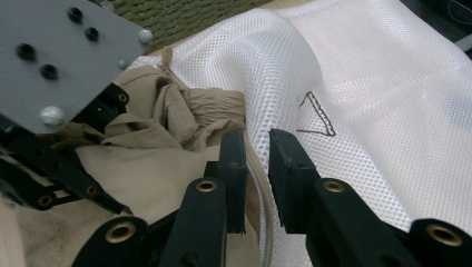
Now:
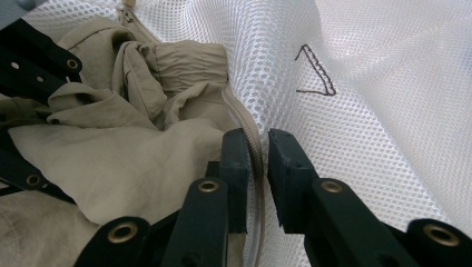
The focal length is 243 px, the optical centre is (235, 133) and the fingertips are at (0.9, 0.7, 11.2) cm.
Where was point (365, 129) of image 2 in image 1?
[360, 166]
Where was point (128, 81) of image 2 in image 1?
[168, 112]
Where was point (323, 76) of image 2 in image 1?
[324, 119]
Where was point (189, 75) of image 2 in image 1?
[214, 113]
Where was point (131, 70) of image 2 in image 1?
[172, 103]
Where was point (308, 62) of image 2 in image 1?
[312, 107]
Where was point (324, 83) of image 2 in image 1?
[325, 126]
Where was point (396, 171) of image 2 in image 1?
[387, 204]
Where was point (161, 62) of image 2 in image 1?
[193, 102]
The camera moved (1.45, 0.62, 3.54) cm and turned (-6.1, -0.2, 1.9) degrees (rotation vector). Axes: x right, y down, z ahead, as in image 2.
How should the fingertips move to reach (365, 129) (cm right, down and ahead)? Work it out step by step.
Same point in image 1: (360, 166)
Lens distortion: small
Without the rotation = (360, 166) rotated by (6.1, 0.2, -1.9) degrees = (361, 136)
Disparity in y = 136 − 129 = 7 px, too small to triangulate
Estimated depth ≈ 19.3 cm
Right of the camera = (x − centre x) × depth ÷ focal length = (365 − 235) × 19.3 ÷ 243 = 10.3 cm
Down from the camera = (y − centre y) × depth ÷ focal length = (129 − 133) × 19.3 ÷ 243 = -0.3 cm
From the fingertips = (right, down, depth) − fingertips = (10.3, -0.3, 19.3) − (0.9, 0.7, 11.2) = (9.4, -1.0, 8.1) cm
Between the fingers? no
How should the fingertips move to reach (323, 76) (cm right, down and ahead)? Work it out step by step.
Same point in image 1: (324, 119)
Lens distortion: small
Without the rotation = (324, 119) rotated by (6.1, 0.2, -1.9) degrees = (325, 90)
Disparity in y = 90 − 76 = 14 px
Pixels from centre = 90 − 133 = -43 px
Depth = (focal length × move down − pixels from centre × move ahead) ÷ disparity = (243 × 0.62 − (-43) × 3.54) ÷ 14 = (150.66 − (-152.22)) ÷ 14 = 302.88 ÷ 14 = 21.6 cm
Right of the camera = (x − centre x) × depth ÷ focal length = (323 − 235) × 21.6 ÷ 243 = 7.8 cm
Down from the camera = (y − centre y) × depth ÷ focal length = (76 − 133) × 21.6 ÷ 243 = -5.1 cm
From the fingertips = (right, down, depth) − fingertips = (7.8, -5.1, 21.6) − (0.9, 0.7, 11.2) = (6.9, -5.8, 10.4) cm
Between the fingers? no
